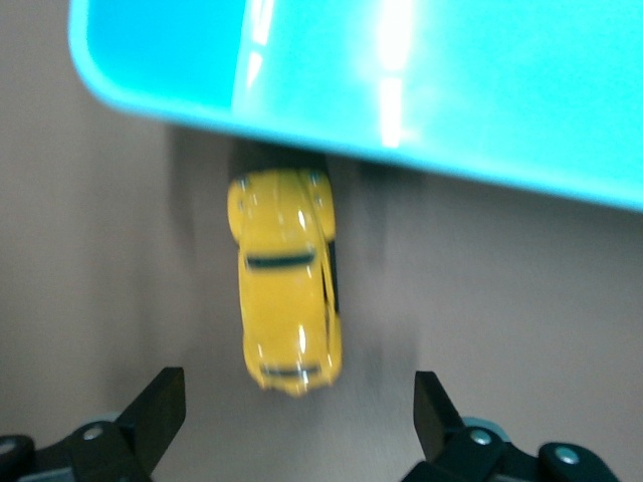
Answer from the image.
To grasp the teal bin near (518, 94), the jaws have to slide right.
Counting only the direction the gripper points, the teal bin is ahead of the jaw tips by 1.2 inches.
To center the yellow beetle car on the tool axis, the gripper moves 0.3 inches to the left and 3.1 inches up.
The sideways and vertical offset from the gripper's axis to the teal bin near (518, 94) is 4.0 inches to the right and 5.2 inches up.
